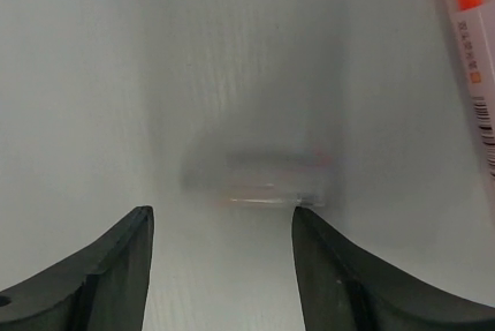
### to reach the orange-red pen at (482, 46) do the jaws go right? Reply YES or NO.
YES

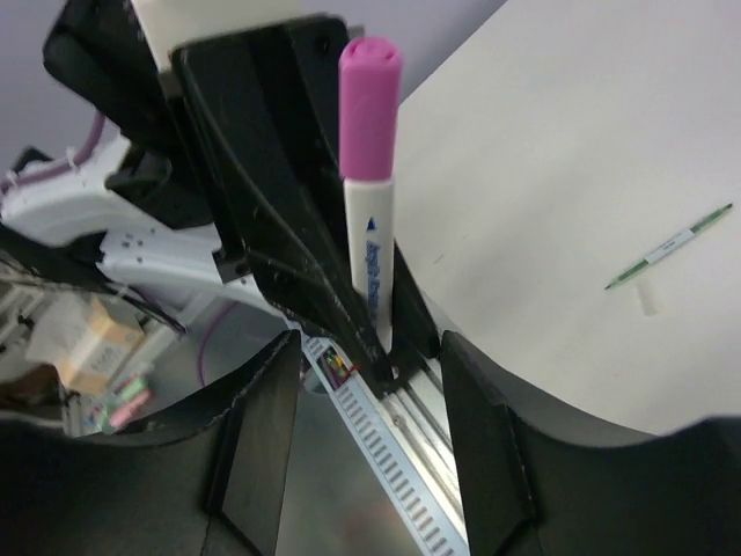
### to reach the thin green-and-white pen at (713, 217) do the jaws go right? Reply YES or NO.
YES

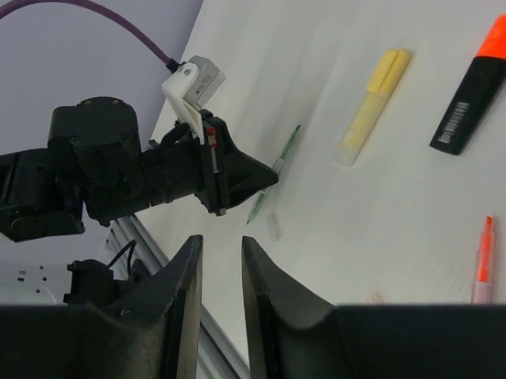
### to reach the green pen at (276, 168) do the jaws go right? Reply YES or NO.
YES

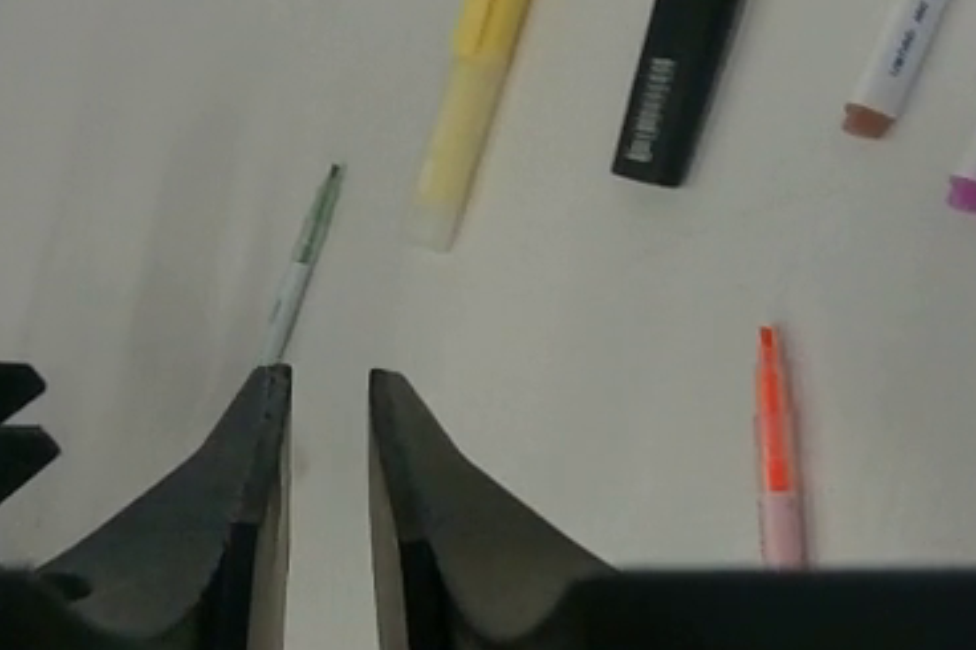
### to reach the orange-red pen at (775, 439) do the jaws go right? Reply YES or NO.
YES

